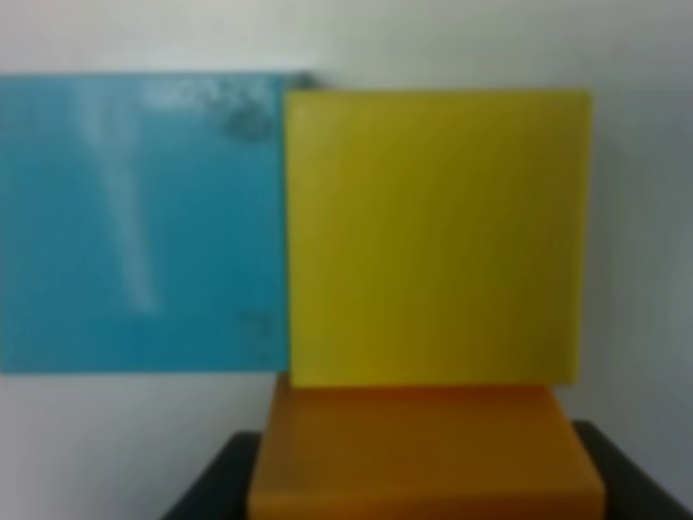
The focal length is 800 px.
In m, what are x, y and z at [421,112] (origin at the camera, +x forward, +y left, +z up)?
(0.115, -0.011, 0.021)

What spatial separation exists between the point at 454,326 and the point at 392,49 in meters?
0.06

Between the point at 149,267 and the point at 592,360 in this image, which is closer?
the point at 149,267

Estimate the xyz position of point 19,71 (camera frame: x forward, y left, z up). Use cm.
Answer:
(15.8, 6.2, 3.6)

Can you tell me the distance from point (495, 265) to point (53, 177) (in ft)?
0.22

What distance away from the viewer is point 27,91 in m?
0.12

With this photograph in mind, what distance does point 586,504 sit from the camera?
0.11 meters

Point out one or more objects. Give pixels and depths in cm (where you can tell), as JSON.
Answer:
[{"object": "blue block", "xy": [132, 219], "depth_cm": 12.5}, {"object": "orange block", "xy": [423, 478]}, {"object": "yellow block", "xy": [436, 231], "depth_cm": 11.9}]

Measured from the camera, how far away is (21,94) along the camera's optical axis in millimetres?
122

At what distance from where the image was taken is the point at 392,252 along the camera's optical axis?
11.9 cm

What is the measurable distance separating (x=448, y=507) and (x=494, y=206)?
4.3 centimetres

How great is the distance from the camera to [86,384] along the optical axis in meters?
0.17

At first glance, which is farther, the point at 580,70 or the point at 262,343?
the point at 580,70

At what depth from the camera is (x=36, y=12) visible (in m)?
0.16

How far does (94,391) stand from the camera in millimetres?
173

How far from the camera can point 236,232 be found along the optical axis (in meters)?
0.12

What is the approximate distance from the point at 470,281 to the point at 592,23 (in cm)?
6.8

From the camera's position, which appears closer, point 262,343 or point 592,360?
point 262,343
